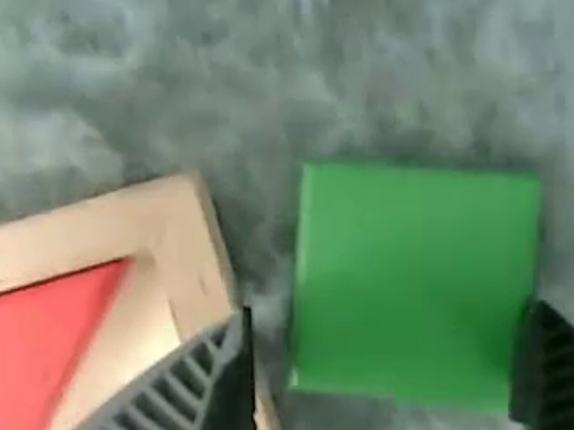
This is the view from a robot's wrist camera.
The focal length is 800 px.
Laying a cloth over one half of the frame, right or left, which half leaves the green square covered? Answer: right
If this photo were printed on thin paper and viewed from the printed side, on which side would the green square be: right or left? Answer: right
